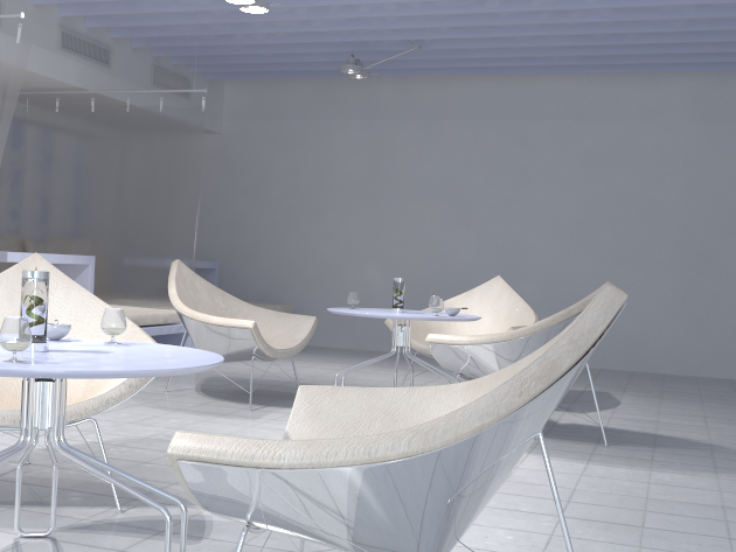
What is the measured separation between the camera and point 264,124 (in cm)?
995

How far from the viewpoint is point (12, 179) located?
779 cm

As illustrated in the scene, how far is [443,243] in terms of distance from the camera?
946cm

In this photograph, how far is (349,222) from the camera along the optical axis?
31.9ft

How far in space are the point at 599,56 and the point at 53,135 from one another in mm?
4280

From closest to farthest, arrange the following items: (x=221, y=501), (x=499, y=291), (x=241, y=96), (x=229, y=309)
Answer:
(x=221, y=501) → (x=229, y=309) → (x=499, y=291) → (x=241, y=96)

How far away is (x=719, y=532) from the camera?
3291 millimetres

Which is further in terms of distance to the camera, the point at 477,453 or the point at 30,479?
the point at 30,479

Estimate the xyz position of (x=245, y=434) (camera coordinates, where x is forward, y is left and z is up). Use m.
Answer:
(4.54, 0.54, -0.70)

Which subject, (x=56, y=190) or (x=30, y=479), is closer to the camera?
(x=30, y=479)

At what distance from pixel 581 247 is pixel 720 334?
133 cm

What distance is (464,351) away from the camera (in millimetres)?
4815

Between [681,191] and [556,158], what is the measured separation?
107 centimetres

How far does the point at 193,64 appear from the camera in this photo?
30.5 feet

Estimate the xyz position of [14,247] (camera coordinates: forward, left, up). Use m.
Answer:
(7.75, 2.70, 0.22)

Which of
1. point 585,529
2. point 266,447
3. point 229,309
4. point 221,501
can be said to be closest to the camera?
point 266,447

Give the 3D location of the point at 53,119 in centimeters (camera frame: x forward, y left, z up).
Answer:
(768, 237, 118)

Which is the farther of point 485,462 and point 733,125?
point 733,125

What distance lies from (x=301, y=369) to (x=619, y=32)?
3222mm

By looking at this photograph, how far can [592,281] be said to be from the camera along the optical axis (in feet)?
29.8

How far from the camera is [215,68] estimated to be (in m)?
9.23

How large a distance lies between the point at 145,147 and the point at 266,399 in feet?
8.41

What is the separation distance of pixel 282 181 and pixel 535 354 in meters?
7.82
